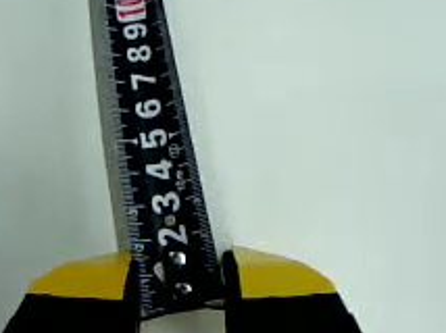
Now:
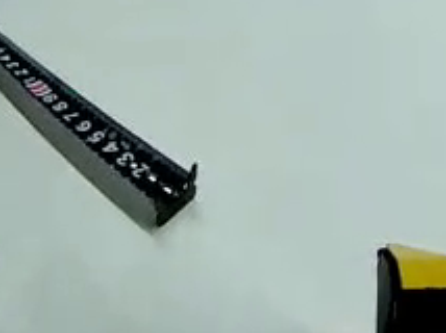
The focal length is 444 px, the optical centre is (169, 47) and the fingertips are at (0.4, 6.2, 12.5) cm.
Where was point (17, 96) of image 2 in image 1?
out of view
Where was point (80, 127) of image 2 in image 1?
[141, 109]
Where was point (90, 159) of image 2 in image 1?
[118, 165]
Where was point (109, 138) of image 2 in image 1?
[167, 152]
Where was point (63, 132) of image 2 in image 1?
[112, 99]
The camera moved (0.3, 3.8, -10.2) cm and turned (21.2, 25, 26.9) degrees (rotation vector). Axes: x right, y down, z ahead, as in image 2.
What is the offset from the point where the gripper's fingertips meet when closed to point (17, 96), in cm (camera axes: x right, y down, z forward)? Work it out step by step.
Match in image 1: out of view, so can't triangulate
Estimated depth ≈ 23.4 cm
Right of the camera ≈ -8.4 cm
Down from the camera ≈ 2.7 cm
Offset = (right, down, depth) − fingertips = (-8.4, 2.7, 23.4) − (0.4, 6.2, 12.5) = (-8.8, -3.5, 10.9) cm
Would closing now pinch that exact spot? no
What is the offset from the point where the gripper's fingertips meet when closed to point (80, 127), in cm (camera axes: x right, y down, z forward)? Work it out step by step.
Match in image 1: (141, 109)
Lens distortion: small
With the camera's turn undone = (141, 109) rotated by (-21.2, -25, -26.9) degrees = (1, 373)
Disparity in y = 373 − 127 = 246 px
Pixels from centre = 373 − 47 = 326 px
Depth = (focal length × move down − pixels from centre × move ahead) ÷ disparity = (444 × 3.8 − 326 × (-10.2)) ÷ 246 = (1687.2 − (-3325.2)) ÷ 246 = 5012.4 ÷ 246 = 20.4 cm
Right of the camera ≈ -4.2 cm
Down from the camera ≈ 3.8 cm
Offset = (right, down, depth) − fingertips = (-4.2, 3.8, 20.4) − (0.4, 6.2, 12.5) = (-4.6, -2.4, 7.9) cm
Would closing now pinch that exact spot? no
